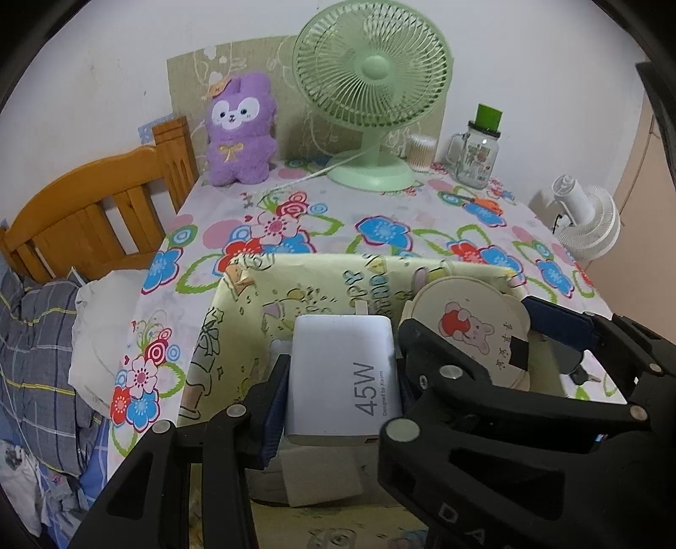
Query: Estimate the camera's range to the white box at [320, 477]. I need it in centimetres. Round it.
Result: Approximately 13 cm
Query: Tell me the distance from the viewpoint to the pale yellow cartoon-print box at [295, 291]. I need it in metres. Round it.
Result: Approximately 0.17 m
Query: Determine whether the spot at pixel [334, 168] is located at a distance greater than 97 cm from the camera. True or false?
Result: False
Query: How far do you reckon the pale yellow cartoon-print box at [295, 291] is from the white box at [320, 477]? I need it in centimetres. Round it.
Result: Approximately 12 cm
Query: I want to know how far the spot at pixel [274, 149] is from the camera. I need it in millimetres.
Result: Approximately 406 mm
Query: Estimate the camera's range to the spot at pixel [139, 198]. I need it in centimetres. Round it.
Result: Approximately 44 cm
